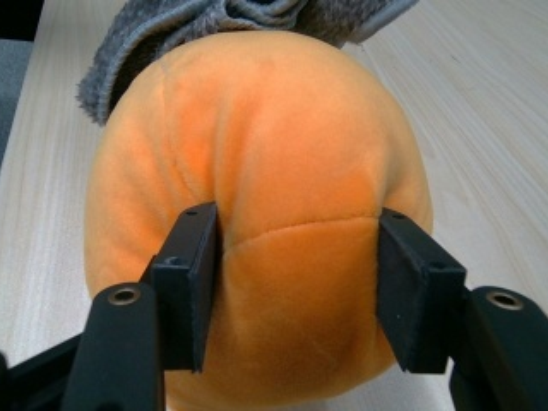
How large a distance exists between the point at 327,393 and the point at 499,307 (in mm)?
47

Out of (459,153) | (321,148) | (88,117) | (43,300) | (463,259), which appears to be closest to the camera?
(321,148)

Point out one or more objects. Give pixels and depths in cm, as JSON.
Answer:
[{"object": "soft orange plush", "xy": [268, 213], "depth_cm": 8.4}]

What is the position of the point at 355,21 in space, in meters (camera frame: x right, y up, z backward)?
(0.031, 0.070, -0.143)

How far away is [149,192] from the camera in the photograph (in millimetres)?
92

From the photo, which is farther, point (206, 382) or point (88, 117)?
point (88, 117)

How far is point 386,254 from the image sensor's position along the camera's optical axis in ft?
0.278

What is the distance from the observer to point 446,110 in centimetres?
28.5

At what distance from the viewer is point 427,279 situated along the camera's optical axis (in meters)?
0.069

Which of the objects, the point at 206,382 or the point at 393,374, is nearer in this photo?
the point at 206,382

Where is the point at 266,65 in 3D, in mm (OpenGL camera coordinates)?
(-2, 35, -93)

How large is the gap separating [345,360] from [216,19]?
129 millimetres

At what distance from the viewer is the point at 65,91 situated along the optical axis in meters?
0.243

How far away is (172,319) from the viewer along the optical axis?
0.225 ft

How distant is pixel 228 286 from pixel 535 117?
1.010ft

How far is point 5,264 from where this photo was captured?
0.536 feet

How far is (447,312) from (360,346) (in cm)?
2.7

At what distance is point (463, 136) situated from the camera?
267 mm
